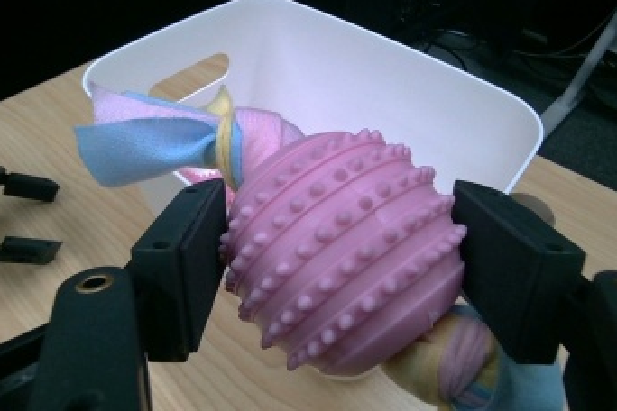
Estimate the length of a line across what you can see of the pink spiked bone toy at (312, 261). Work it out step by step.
True size ≈ 4.8 cm
Endpoints: (252, 322), (410, 164)
Size in the image = √((410 − 252)² + (322 − 164)²) = 223 px
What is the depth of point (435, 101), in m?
0.28
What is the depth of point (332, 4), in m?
1.16
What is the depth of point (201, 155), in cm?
9.3
